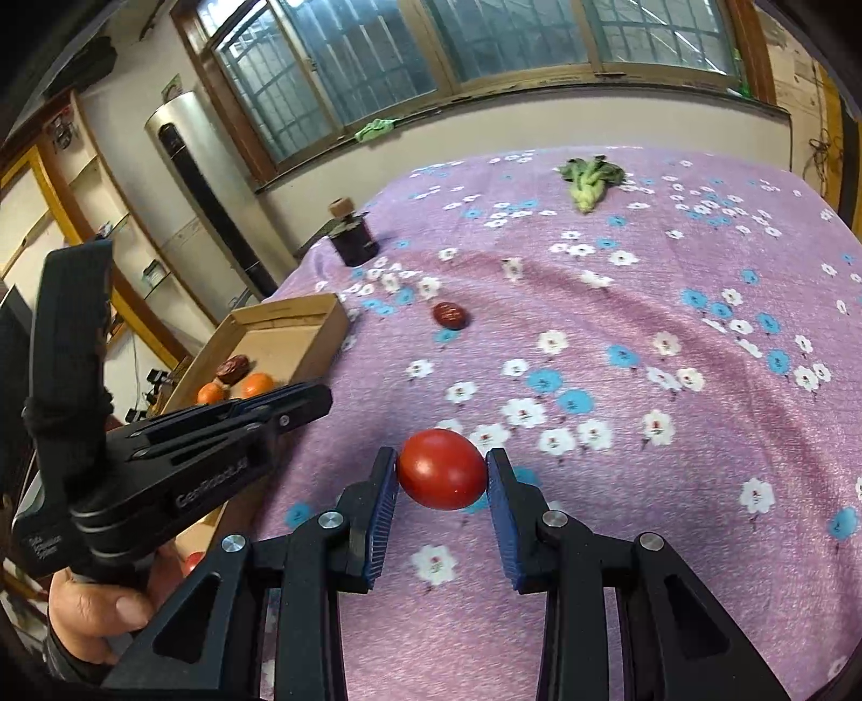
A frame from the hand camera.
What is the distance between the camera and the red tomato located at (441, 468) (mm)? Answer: Somewhere near 105 millimetres.
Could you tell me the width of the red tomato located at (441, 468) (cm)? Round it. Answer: Around 3 centimetres, I'd say.
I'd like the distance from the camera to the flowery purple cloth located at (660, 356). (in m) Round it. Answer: I'd say 0.19 metres.
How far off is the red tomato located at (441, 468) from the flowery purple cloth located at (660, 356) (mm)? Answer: roughly 171 millimetres
